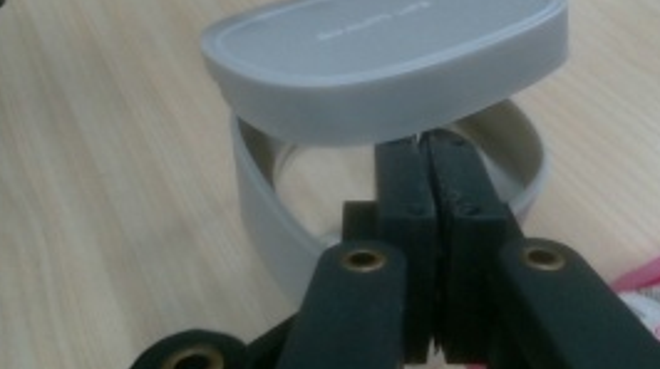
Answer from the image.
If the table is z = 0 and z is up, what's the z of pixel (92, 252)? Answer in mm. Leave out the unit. 0
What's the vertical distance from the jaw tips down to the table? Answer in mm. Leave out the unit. 120
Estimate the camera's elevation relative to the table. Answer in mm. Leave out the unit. 207
